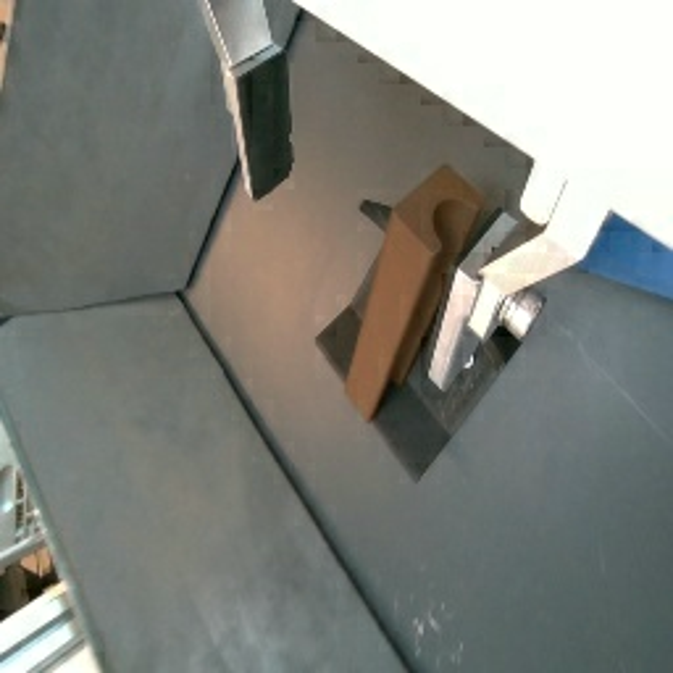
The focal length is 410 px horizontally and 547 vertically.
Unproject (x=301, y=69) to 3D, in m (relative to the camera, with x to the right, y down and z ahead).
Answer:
(-0.026, -0.185, 0.376)

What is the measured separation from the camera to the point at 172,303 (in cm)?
48.4

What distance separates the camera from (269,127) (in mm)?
150

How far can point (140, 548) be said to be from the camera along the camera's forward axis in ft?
1.29

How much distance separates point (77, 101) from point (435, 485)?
16.58 inches

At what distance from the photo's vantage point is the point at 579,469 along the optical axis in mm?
286

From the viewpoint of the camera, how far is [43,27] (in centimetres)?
35.9

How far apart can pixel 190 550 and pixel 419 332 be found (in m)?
0.27

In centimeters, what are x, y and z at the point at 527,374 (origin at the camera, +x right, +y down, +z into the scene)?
(14.5, 2.1, 29.8)

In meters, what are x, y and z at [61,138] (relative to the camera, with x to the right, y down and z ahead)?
(-0.262, -0.146, 0.399)

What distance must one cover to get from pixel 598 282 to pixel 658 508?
11.6 cm

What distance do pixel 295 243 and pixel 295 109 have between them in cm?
9.3

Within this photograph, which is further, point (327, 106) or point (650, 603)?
point (327, 106)

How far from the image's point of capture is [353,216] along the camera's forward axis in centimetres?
36.2

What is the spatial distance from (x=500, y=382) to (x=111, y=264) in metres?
0.41

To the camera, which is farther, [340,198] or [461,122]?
[340,198]

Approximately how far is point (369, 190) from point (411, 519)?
0.22 meters

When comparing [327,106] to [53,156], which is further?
[53,156]

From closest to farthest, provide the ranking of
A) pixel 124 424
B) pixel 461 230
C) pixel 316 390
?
pixel 461 230 < pixel 316 390 < pixel 124 424

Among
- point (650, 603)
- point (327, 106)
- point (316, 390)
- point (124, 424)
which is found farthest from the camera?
point (124, 424)

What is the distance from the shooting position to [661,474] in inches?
10.29

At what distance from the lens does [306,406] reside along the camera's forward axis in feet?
1.33

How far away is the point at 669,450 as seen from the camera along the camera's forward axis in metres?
0.26
